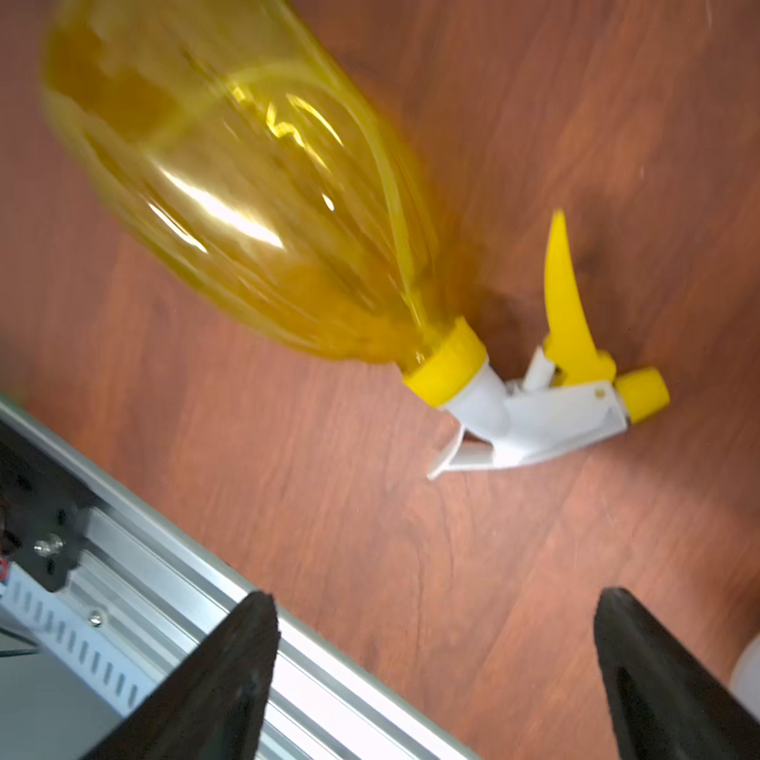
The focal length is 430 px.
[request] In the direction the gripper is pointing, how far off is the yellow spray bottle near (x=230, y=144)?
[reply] about 6.7cm
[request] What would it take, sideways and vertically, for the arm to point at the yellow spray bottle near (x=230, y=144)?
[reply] left: 5.8cm; up: 8.8cm
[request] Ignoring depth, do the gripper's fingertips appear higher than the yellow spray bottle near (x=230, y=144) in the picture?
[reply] no
